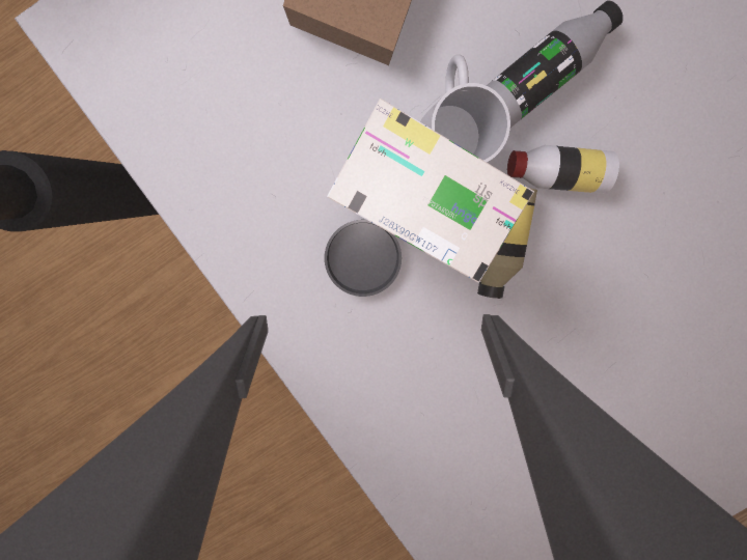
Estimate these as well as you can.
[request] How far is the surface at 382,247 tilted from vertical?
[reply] 90 degrees
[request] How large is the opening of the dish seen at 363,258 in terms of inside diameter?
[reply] 9 centimetres
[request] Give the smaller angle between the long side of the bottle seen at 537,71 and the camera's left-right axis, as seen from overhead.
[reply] 39 degrees
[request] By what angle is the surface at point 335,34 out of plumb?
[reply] 0 degrees
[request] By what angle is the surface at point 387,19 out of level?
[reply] 0 degrees
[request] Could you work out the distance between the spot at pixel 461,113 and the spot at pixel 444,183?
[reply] 26 centimetres
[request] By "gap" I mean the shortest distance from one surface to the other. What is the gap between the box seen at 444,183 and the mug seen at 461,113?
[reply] 1 centimetre
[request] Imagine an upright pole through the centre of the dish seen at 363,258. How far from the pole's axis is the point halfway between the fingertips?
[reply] 4 centimetres
